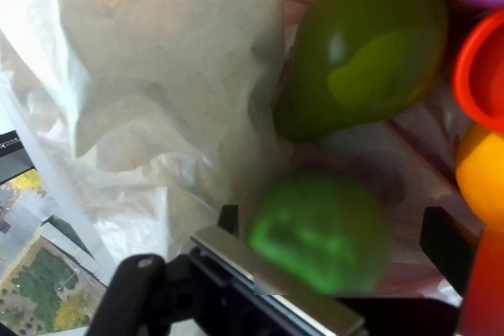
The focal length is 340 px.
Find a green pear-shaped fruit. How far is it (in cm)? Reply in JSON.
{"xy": [370, 46], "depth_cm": 12.6}
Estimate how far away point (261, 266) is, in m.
0.095
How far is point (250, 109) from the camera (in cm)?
15.3
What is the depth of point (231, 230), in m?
0.132
